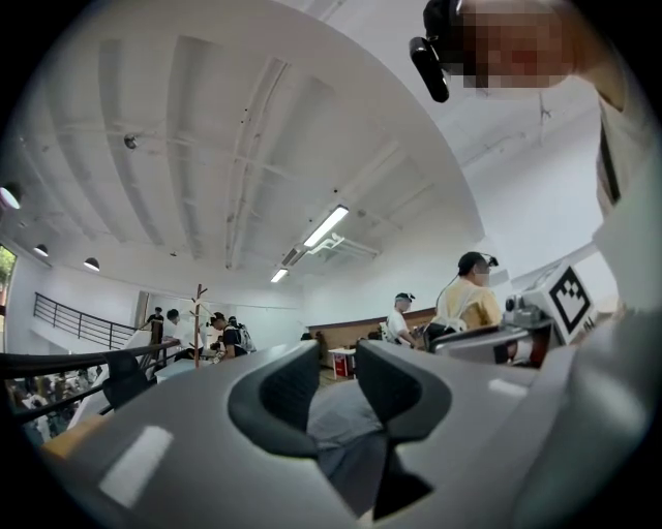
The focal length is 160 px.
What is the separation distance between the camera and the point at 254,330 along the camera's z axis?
4766 mm

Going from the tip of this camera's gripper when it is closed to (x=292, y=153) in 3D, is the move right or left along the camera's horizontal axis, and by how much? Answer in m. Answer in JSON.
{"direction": "left", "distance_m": 0.602}

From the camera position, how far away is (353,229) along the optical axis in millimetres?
3353

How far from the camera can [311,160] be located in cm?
198.7

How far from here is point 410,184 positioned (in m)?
2.26

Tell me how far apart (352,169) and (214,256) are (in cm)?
499.6

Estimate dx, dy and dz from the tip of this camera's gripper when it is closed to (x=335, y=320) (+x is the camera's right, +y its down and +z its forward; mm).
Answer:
(2, 1552, 4163)

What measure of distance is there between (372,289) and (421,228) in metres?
1.66

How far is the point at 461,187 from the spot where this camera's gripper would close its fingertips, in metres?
1.45

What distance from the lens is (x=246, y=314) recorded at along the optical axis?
4.80m

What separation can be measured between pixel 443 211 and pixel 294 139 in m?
2.68

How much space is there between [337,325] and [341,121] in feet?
14.39

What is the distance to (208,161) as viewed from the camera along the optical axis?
69.71 inches

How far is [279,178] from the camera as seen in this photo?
86.74 inches

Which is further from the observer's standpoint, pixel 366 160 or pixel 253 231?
pixel 253 231

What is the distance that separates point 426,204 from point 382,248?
1319 mm

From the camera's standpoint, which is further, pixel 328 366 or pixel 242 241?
pixel 328 366

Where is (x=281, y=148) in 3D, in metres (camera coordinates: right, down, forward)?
(-0.716, -1.559, 1.757)

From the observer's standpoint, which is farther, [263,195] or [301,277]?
[301,277]

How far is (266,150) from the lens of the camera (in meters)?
1.72

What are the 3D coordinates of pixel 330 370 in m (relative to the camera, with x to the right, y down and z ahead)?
(-0.139, 3.063, 3.996)

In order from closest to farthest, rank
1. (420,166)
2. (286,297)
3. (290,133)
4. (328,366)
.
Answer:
(420,166) < (290,133) < (328,366) < (286,297)

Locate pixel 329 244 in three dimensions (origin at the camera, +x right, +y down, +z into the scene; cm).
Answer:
(-10.9, -37.0, 288.7)

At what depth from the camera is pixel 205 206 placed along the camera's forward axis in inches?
102.04

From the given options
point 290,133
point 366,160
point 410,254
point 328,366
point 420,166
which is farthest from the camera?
point 328,366

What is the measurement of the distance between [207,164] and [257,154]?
3.114 ft

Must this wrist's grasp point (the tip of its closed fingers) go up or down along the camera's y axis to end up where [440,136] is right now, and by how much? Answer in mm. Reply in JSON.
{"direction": "up", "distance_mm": 765}
